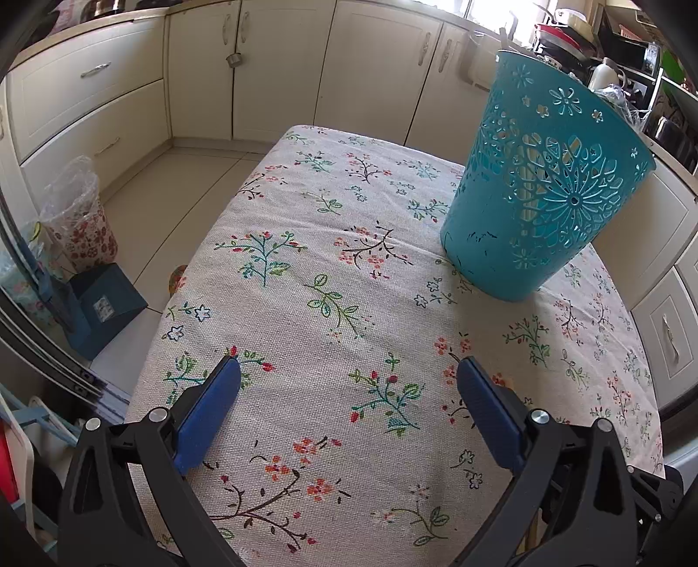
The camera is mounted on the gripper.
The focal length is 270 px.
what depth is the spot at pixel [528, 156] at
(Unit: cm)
around 11.1 cm
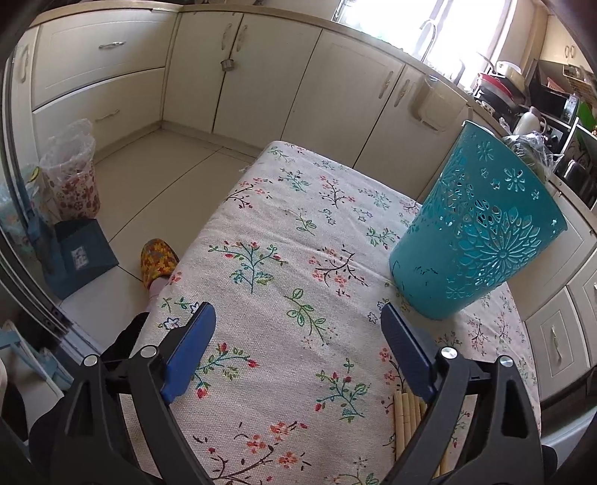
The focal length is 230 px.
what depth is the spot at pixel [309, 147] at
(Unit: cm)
around 101.7 cm
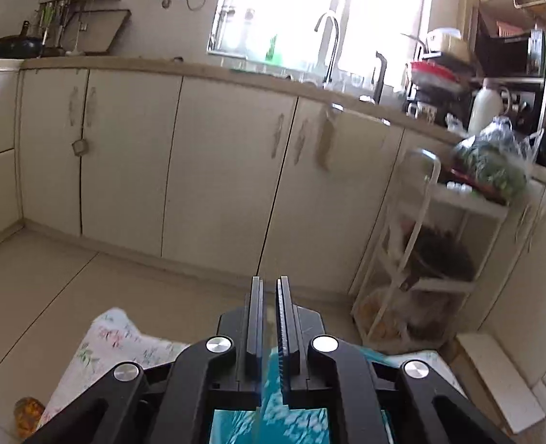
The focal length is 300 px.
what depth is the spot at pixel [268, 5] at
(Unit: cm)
around 123.1 cm
